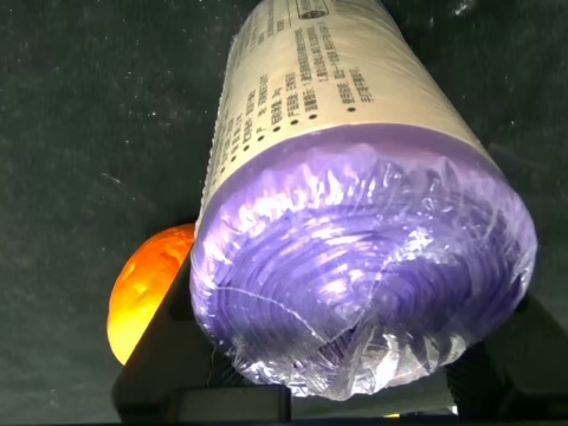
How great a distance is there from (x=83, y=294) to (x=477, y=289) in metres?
0.22

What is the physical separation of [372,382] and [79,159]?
152mm

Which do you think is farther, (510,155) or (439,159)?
(510,155)

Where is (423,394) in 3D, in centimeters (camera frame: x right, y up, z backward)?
(12.0, -15.7, -32.5)

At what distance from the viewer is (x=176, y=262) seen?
15.8 centimetres

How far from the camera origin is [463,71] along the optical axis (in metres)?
0.15

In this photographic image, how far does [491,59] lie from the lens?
144 millimetres

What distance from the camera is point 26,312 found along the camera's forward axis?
0.775 feet

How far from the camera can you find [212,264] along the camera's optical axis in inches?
2.45

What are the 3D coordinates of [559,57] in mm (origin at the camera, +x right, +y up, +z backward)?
(107, 61, -144)

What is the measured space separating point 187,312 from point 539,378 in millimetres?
66

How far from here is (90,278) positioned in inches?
8.57

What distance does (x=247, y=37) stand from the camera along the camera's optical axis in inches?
4.35

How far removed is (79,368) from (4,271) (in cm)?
10.3

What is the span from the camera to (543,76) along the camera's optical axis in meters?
0.15

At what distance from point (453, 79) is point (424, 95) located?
9.5 centimetres

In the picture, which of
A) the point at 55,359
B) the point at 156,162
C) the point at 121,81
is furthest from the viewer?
the point at 55,359

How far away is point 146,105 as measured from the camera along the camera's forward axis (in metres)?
0.15

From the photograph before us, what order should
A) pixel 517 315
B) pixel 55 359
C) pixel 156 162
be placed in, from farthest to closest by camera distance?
1. pixel 55 359
2. pixel 156 162
3. pixel 517 315

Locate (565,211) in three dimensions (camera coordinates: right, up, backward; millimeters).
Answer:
(148, 1, -195)

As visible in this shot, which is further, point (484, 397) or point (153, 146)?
point (153, 146)

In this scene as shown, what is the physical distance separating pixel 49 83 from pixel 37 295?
136 mm

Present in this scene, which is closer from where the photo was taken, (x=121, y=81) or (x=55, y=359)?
(x=121, y=81)
